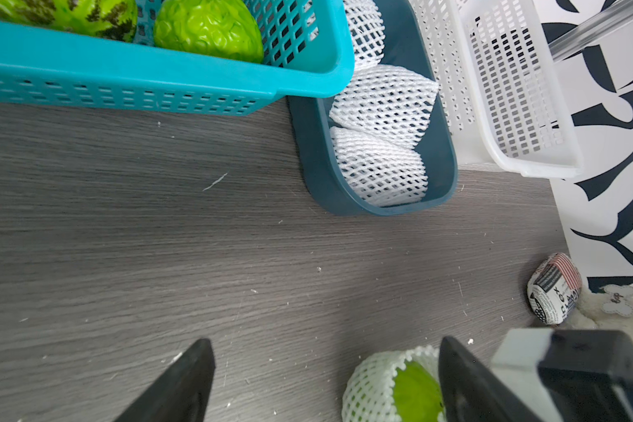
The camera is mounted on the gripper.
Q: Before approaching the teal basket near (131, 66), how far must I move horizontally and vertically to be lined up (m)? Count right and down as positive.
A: -0.075, -0.082
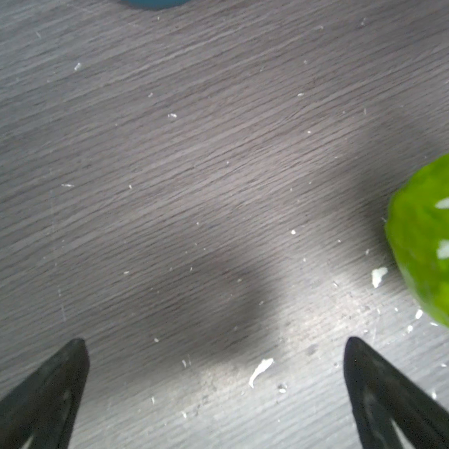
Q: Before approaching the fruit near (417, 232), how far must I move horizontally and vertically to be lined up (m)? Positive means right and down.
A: 0.082, -0.032
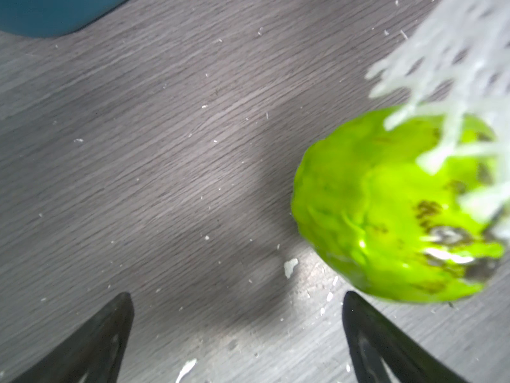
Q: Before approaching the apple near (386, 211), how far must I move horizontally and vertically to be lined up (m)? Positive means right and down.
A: 0.042, -0.055
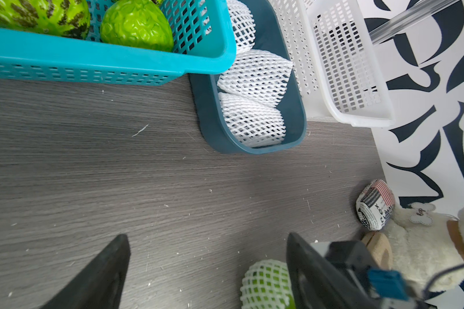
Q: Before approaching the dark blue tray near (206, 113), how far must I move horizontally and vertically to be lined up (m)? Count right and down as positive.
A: 0.004, -0.005
